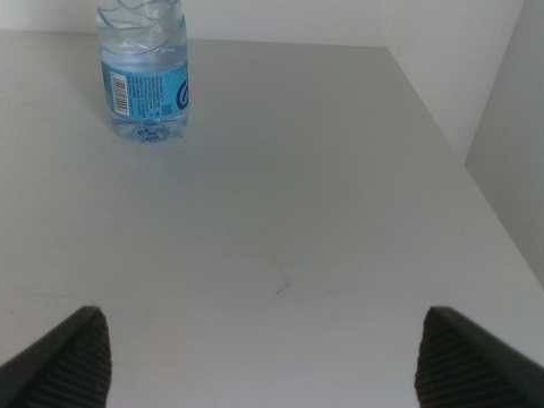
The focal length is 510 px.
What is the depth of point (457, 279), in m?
0.316
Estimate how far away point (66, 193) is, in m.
0.365
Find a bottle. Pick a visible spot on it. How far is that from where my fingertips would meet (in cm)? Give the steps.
Where the fingertips would meet: pixel (264, 345), depth: about 11.9 cm
Bottle: pixel (141, 24), depth: about 36.6 cm
Ahead = object depth - fingertip depth = 36.6 - 11.9 = 24.7 cm
Right of the fingertips: about -7.3 cm
Down from the fingertips: about -16.2 cm
Straight-line distance = sqrt(ahead^2 + right^2 + down^2) = sqrt(24.7^2 + (-7.3)^2 + (-16.2)^2) = 30.4 cm
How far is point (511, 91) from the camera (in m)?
0.615
